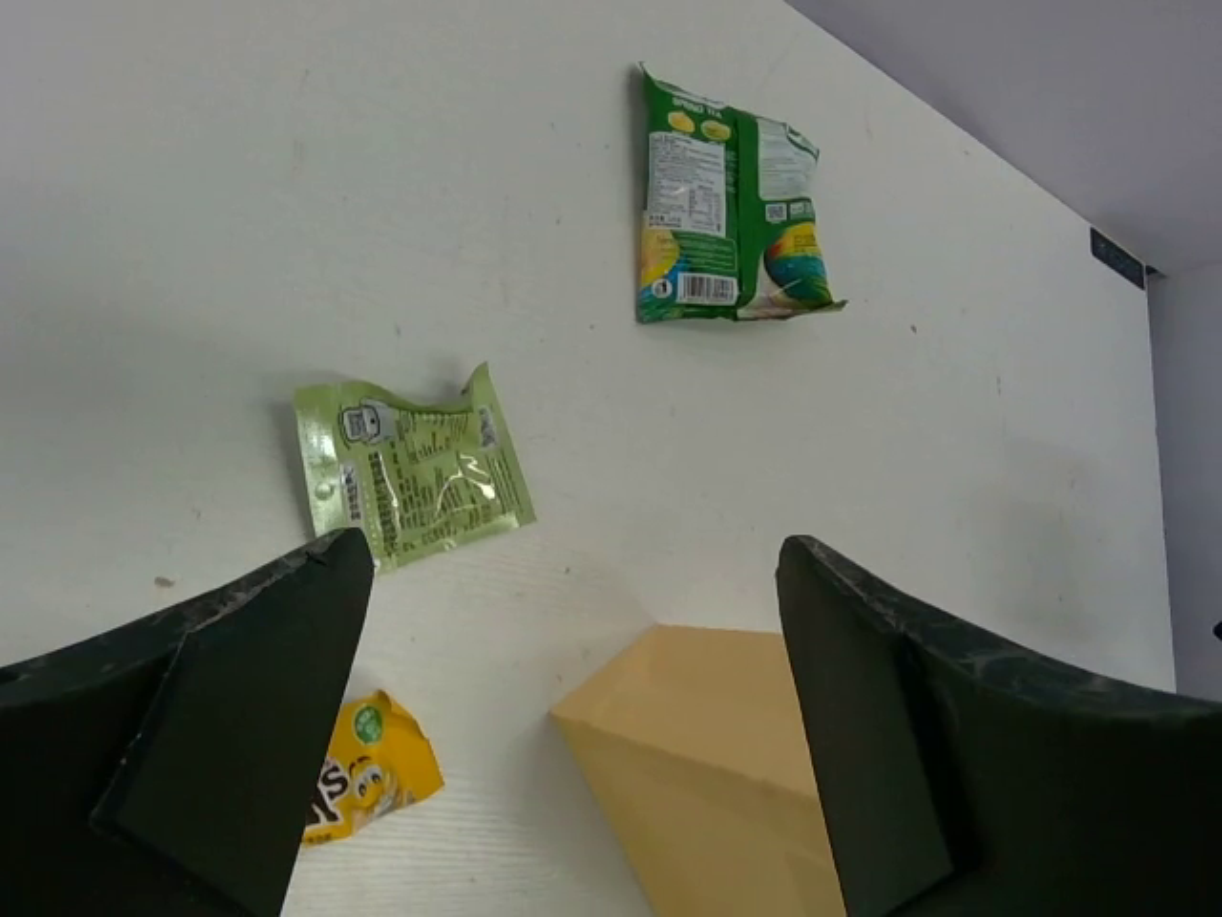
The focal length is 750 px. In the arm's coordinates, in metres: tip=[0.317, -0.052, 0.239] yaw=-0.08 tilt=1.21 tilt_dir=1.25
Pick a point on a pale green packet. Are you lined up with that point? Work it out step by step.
Pale green packet: pixel (426, 476)
Spot straight below the gripper: (321, 606)
Offset right in the picture ≈ 0.038 m
Offset up in the picture ≈ 0.060 m
Picture right, in the arm's axes = (cos(yaw), sin(yaw)) = (cos(-0.08), sin(-0.08)) = (0.997, -0.080)
Picture up, in the arm's axes = (-sin(yaw), cos(yaw)) = (0.080, 0.997)
Move = offset right × picture right + offset up × picture up = 0.038 × (0.997, -0.080) + 0.060 × (0.080, 0.997) = (0.043, 0.057) m
Target = tip + move = (0.317, -0.052) + (0.043, 0.057) = (0.360, 0.005) m
Length of the move = √(0.043² + 0.057²) = 0.071 m
Lined up (within 0.02 m)? 0.071 ≥ 0.02, so no
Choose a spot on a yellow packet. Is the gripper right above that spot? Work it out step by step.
Yellow packet: pixel (379, 768)
Spot straight below the gripper: (321, 606)
Offset right in the picture ≈ 0.023 m
Offset up in the picture ≈ -0.066 m
Picture right, in the arm's axes = (cos(yaw), sin(yaw)) = (cos(-0.08), sin(-0.08)) = (0.997, -0.080)
Picture up, in the arm's axes = (-sin(yaw), cos(yaw)) = (0.080, 0.997)
Move = offset right × picture right + offset up × picture up = 0.023 × (0.997, -0.080) + (-0.066) × (0.080, 0.997) = (0.018, -0.068) m
Target = tip + move = (0.317, -0.052) + (0.018, -0.068) = (0.335, -0.120) m
Length of the move = √(0.018² + (-0.068)²) = 0.070 m
Lined up (within 0.02 m)? 0.070 ≥ 0.02, so no
